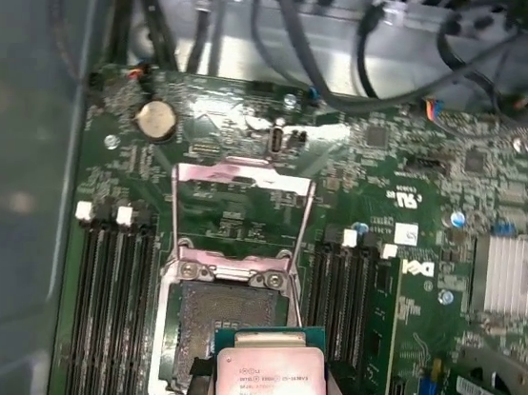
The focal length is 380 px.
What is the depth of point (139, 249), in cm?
20.5
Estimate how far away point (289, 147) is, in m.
0.212
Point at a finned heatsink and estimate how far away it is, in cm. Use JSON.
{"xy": [514, 280], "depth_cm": 20.5}
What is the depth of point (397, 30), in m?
0.230
